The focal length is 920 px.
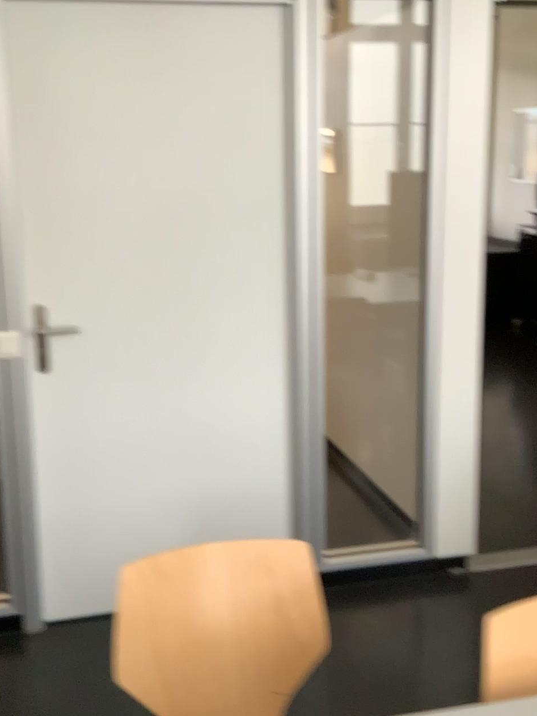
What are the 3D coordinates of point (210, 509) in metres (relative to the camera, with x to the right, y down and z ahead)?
(-0.21, 0.54, 3.30)

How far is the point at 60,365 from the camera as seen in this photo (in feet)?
10.0

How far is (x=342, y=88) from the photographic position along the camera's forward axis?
4317mm

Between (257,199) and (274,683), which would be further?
(257,199)

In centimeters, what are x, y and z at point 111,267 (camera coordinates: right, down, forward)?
(-52, -30, 303)

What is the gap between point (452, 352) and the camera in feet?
11.4

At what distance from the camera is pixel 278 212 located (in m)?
3.12

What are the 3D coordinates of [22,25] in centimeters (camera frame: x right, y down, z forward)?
(-75, -102, 277)

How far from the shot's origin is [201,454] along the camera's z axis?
324cm

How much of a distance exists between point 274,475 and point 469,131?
1.42 metres

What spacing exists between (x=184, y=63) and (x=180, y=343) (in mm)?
930

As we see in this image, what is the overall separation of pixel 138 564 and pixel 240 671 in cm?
30

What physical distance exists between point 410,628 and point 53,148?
1996mm

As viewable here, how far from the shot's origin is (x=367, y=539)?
3927mm

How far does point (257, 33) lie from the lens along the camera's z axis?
9.71 feet

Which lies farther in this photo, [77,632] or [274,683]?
[77,632]

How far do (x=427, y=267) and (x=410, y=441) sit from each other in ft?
2.57

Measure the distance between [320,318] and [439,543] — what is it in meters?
1.47

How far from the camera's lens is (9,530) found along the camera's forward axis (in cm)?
312

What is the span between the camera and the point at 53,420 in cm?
308
